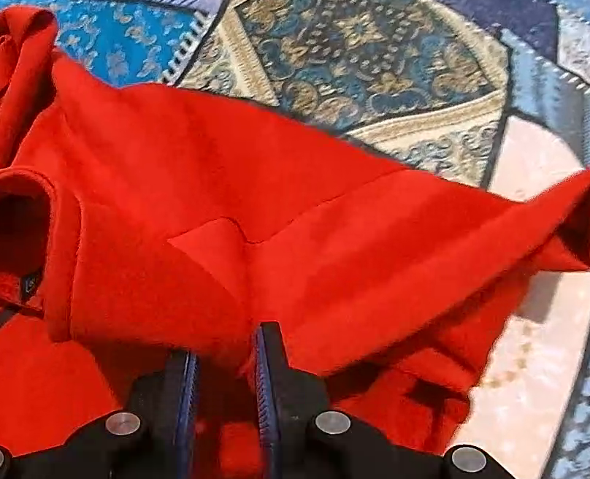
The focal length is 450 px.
Compare point (583, 412) with point (496, 53): which one is closer to the camera? point (583, 412)
Compare point (350, 111) with point (30, 382): which one is closer to the camera? point (30, 382)
the depth at point (6, 319), in millimetres? 199 millimetres
need distance point (350, 111) to point (496, 53)
Measure in millimetres. 155 millimetres
What distance is point (515, 418) from the camera at, in millimetres? 203 millimetres
What's the depth of point (560, 469) in this frame, in millimetres? 184 millimetres
How far is point (583, 412) away from point (515, 418), in millimetres? 45 millimetres
